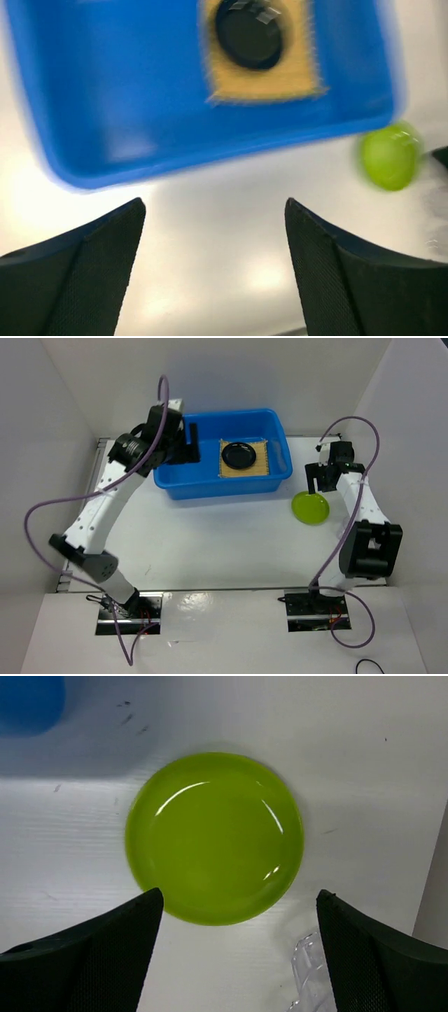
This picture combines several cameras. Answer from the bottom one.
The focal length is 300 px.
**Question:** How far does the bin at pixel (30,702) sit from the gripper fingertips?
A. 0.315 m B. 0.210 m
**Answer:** B.

